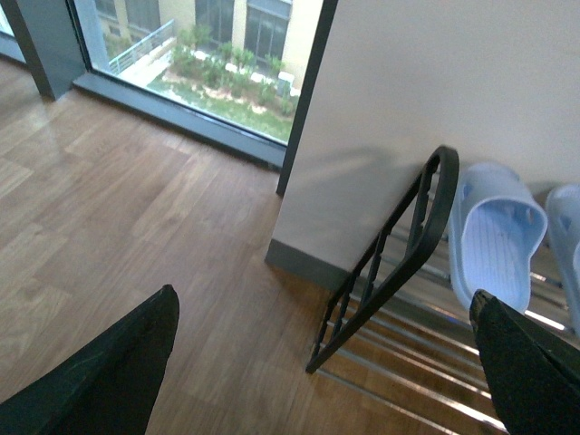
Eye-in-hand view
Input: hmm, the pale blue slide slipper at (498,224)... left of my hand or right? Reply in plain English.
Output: Compared with the jaws, the pale blue slide slipper at (498,224) is off to the right.
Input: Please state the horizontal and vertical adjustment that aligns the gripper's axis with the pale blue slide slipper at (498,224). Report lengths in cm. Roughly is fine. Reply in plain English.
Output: In gripper coordinates, pointing the fingers straight at the pale blue slide slipper at (498,224) calls for a shift of 25 cm to the right and 15 cm down.
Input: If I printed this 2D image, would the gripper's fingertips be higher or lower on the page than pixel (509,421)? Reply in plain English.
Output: The gripper's fingertips are higher in the 2D image.
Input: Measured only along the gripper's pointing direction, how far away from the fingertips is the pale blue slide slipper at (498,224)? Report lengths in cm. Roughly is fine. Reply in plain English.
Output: In the gripper's forward direction, the gap from the tips to the pale blue slide slipper at (498,224) measures 30 cm.
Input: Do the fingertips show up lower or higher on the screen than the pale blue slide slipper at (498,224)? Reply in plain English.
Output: In the image, the fingertips appear lower than the pale blue slide slipper at (498,224).
